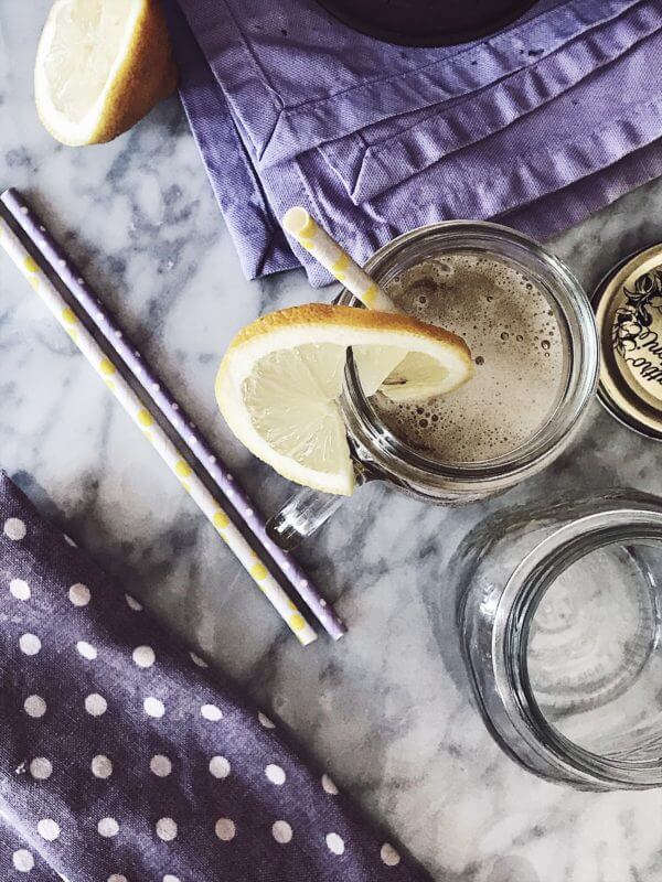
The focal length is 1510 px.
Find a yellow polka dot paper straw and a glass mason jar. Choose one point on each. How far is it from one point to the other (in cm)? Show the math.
Yellow polka dot paper straw: pixel (335, 259), depth ~ 41.5 cm
Glass mason jar: pixel (413, 460), depth ~ 44.4 cm
Gap in the image plane ~ 6.0 cm
Depth gap = 44.4 - 41.5 = 2.9 cm
Distance = sqrt(gap in the image plane**2 + depth gap**2) = sqrt(6.0**2 + 2.9**2) = 6.7 cm
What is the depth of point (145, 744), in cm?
51.7
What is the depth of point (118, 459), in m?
0.530
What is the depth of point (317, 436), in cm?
45.7
